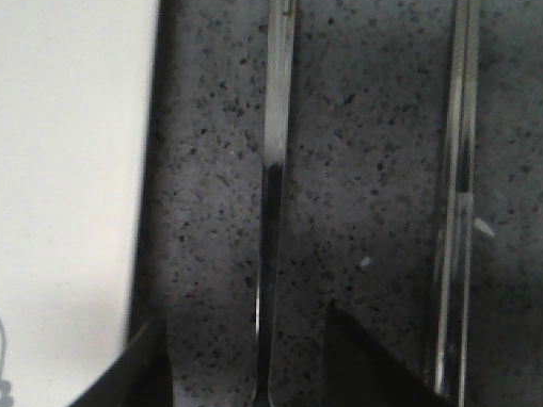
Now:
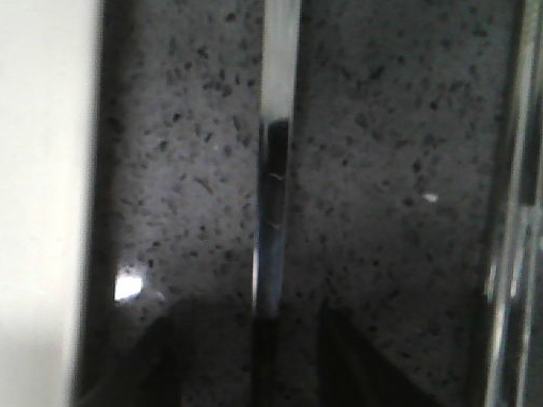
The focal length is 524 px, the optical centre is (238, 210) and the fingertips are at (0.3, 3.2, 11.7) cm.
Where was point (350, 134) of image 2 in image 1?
[330, 143]
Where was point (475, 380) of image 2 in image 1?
[430, 330]
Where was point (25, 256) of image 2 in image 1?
[90, 233]
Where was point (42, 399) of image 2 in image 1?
[97, 342]
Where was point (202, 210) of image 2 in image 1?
[221, 198]
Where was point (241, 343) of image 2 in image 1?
[249, 300]
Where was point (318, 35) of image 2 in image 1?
[306, 73]
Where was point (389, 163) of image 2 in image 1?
[360, 164]
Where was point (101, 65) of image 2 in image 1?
[150, 95]
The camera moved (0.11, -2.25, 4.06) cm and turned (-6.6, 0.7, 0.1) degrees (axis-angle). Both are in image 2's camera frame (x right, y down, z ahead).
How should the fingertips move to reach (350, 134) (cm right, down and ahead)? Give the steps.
Same point in image 1: (330, 143)
Lens distortion: small
Corrected for the turn = (330, 143) rotated by (6.6, -0.7, -0.1) degrees = (325, 81)
Shift in y = 81 - 134 = -53 px
Pixels from centre = 81 - 210 = -129 px
Depth = (focal length * move down - pixels from centre * move ahead) / shift = (524 * (-2.25) - (-129) * 4.06) / (-53) = (-1179 - (-523.74)) / (-53) = -655.26 / (-53) = 12.4 cm
Right of the camera = (x - centre x) * depth / focal length = (350 - 238) * 12.4 / 524 = 2.7 cm
Down from the camera = (y - centre y) * depth / focal length = (134 - 210) * 12.4 / 524 = -1.8 cm
Offset = (right, down, depth) - fingertips = (2.7, -1.8, 12.4) - (0.3, 3.2, 11.7) = (2.4, -5.0, 0.7) cm
Would closing now pinch that exact spot? no
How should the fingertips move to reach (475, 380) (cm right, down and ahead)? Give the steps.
Same point in image 1: (430, 330)
Lens distortion: small
Corrected for the turn = (430, 330) rotated by (6.6, -0.7, -0.1) degrees = (419, 267)
Shift in y = 267 - 380 = -113 px
Pixels from centre = 267 - 210 = 57 px
Depth = (focal length * move down - pixels from centre * move ahead) / shift = (524 * (-2.25) - 57 * 4.06) / (-113) = (-1179 - 231.42) / (-113) = -1410.42 / (-113) = 12.5 cm
Right of the camera = (x - centre x) * depth / focal length = (475 - 238) * 12.5 / 524 = 5.7 cm
Down from the camera = (y - centre y) * depth / focal length = (380 - 210) * 12.5 / 524 = 4.1 cm
Offset = (right, down, depth) - fingertips = (5.7, 4.1, 12.5) - (0.3, 3.2, 11.7) = (5.4, 0.9, 0.8) cm
Would closing now pinch that exact spot? no
